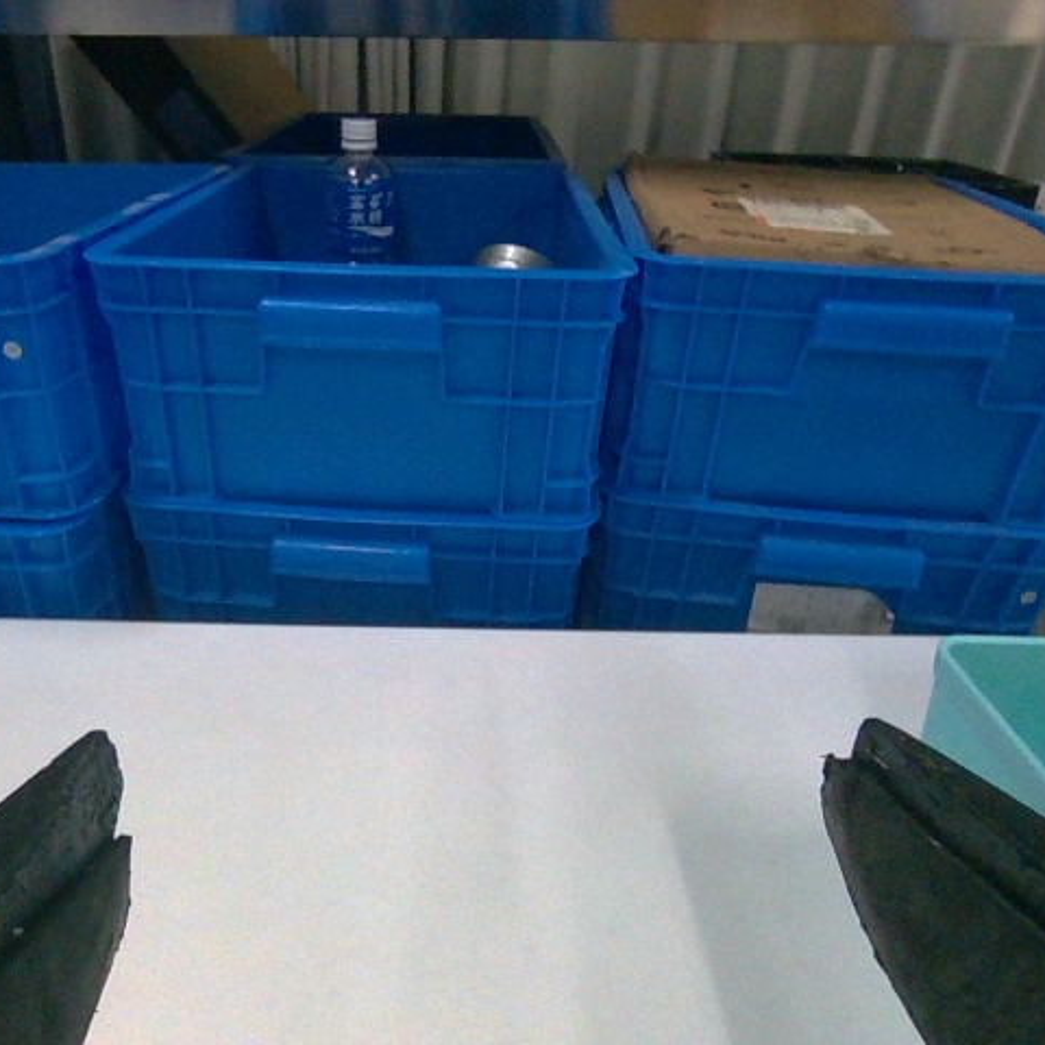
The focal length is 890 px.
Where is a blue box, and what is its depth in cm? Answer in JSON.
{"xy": [436, 382], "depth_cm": 53.0}
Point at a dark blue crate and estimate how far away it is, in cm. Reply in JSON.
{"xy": [915, 392], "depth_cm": 54.2}
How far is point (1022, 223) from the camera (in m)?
0.672
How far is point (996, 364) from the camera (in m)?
0.526
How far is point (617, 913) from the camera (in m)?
0.381
